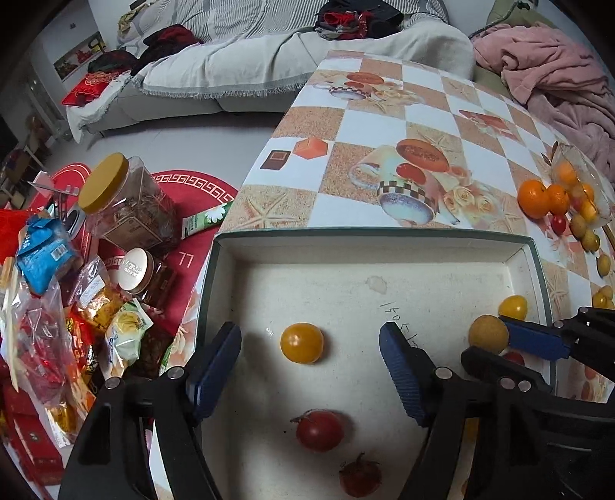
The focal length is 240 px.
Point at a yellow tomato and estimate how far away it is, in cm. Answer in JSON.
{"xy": [302, 343], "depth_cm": 11.2}
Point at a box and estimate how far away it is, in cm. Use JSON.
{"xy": [369, 235], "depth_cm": 11.9}
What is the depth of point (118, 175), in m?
0.235
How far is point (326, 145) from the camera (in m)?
0.192
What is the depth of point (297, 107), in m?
0.224
